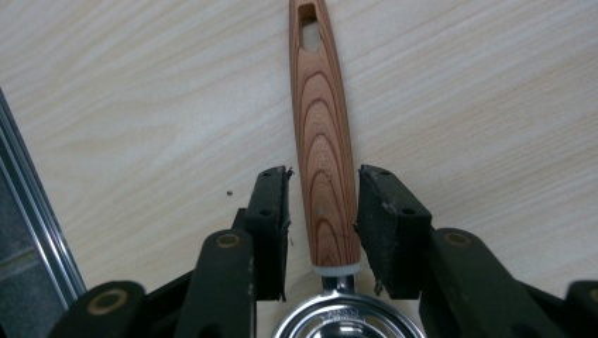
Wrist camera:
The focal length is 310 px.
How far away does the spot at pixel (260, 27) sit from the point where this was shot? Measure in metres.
0.149 m.
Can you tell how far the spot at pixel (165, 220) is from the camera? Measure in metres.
0.157 m.
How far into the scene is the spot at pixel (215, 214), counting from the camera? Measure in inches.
6.1 in.
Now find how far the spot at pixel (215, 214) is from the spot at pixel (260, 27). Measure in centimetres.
9.5 cm.
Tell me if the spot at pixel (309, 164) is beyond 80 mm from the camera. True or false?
True.
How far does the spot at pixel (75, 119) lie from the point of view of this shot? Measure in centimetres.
16.1 cm.
